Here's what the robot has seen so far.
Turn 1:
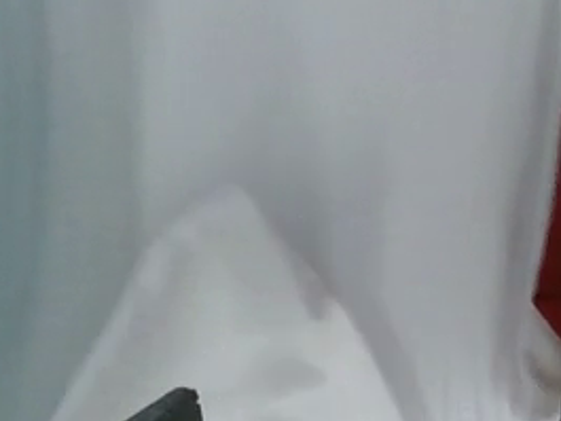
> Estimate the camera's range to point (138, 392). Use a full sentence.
Relative to the camera, point (138, 392) sits at a depth of 11.9 inches.
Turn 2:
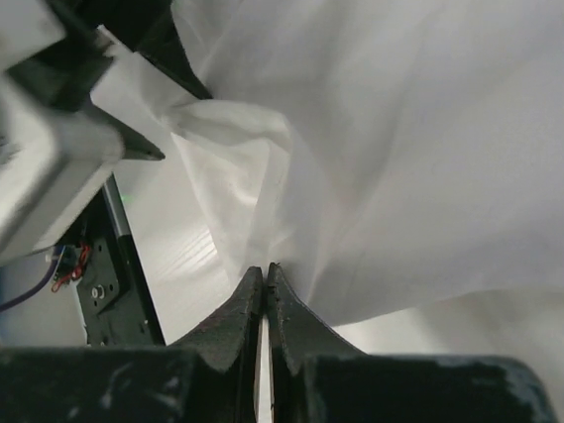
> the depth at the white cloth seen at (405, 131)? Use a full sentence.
From the viewpoint of this photo, the white cloth seen at (405, 131) is 6.7 inches away.
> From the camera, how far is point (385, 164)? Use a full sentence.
Along the camera's viewing axis, point (385, 164) is 6.9 inches out.
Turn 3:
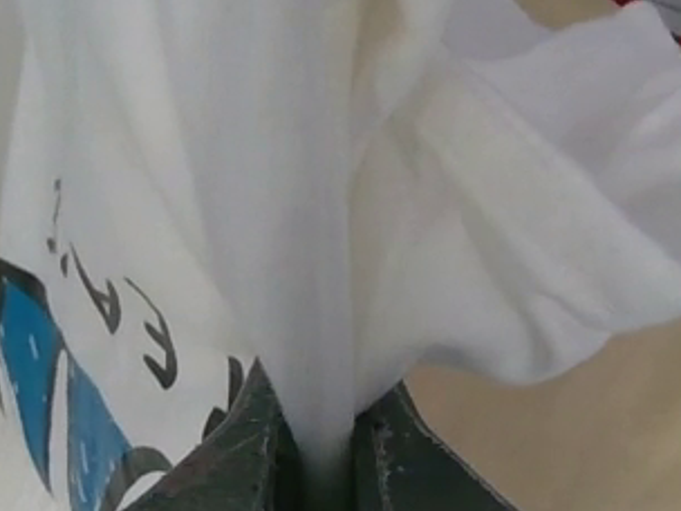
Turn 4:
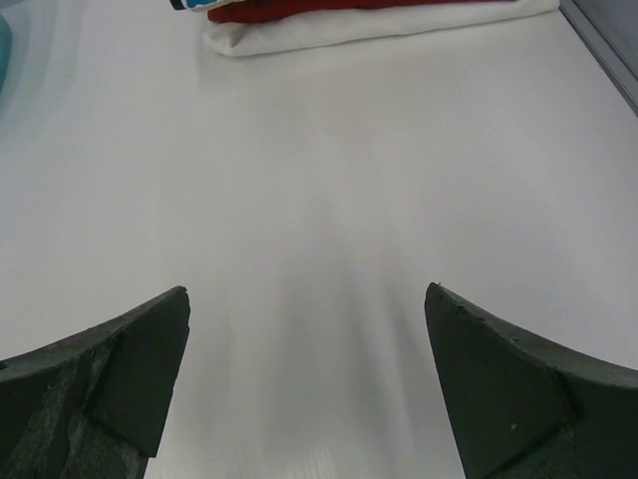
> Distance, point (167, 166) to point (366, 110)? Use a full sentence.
From point (167, 166) to point (366, 110) it is 6.0 inches.
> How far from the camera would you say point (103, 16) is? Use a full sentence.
The distance between the lens and point (103, 16) is 15.7 inches.
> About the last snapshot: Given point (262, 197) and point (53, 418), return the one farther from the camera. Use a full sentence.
Comparing how far point (262, 197) and point (53, 418) are from the camera, the farther is point (262, 197).
